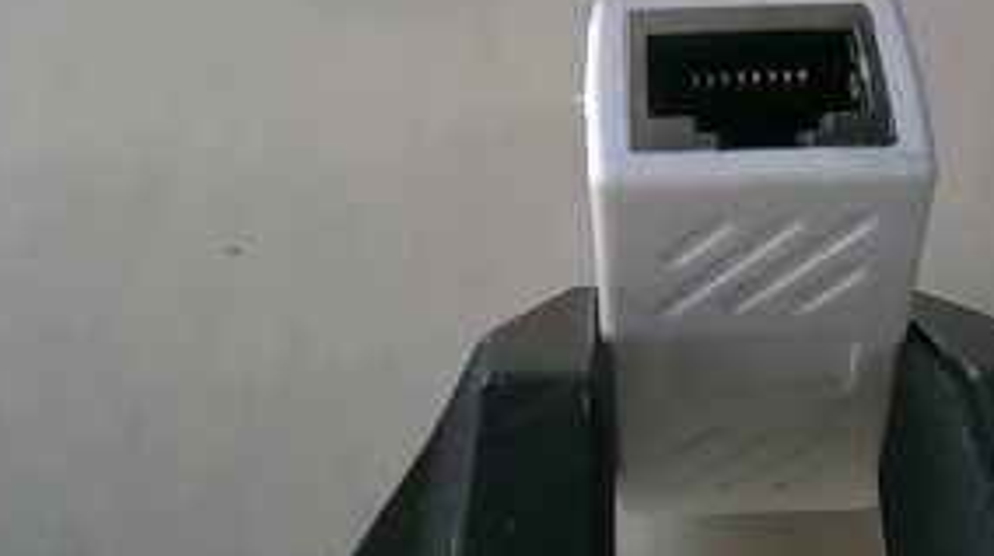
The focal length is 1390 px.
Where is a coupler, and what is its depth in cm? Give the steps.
Position in the image: (754, 173)
Opposite edges: (596, 258), (922, 248)
Size in the image = sqrt((922 - 596)**2 + (258 - 248)**2) = 326 px
Real size ~ 2.0 cm
Depth = focal length * real size / size in the image = 1390 * 2.0 / 326 = 8.5 cm
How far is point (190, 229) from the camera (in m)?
0.118
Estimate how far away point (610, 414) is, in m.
0.090
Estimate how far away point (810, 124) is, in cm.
8.6
